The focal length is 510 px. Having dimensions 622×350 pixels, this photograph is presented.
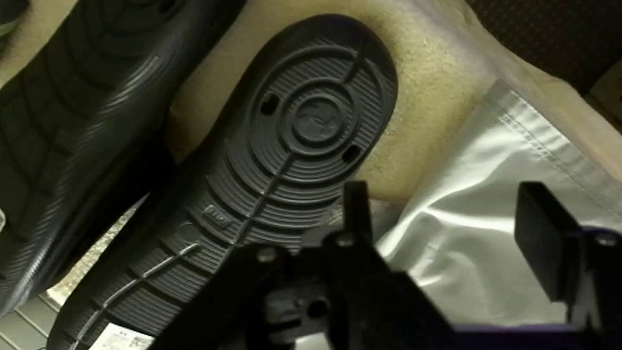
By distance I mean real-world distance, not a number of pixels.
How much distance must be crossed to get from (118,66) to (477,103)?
0.664 feet

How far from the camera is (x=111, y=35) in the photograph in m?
0.298

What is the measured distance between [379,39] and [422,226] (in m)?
0.110

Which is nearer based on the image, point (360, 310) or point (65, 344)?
point (360, 310)

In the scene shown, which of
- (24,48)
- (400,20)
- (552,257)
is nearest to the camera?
(552,257)

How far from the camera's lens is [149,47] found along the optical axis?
0.928 ft

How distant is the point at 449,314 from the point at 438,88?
0.447ft

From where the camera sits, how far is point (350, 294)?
0.333 feet

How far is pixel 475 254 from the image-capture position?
29.5 centimetres

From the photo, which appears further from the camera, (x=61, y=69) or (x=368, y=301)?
(x=61, y=69)

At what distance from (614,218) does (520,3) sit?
3.532ft

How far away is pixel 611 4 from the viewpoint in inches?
44.81

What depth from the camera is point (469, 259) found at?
297mm

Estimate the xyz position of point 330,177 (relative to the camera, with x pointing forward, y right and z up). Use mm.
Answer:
(296, 12, -1)

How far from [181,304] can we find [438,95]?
0.645 ft

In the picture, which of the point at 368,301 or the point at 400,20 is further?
the point at 400,20

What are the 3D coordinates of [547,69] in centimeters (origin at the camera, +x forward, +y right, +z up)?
(122.1, 58.3, 26.1)

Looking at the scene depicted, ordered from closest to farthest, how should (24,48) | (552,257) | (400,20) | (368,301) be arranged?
(368,301), (552,257), (400,20), (24,48)

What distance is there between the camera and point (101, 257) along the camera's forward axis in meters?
0.320

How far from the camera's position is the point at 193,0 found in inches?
10.77

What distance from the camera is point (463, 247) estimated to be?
0.296 meters

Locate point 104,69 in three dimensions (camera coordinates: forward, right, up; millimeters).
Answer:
(295, -114, 59)
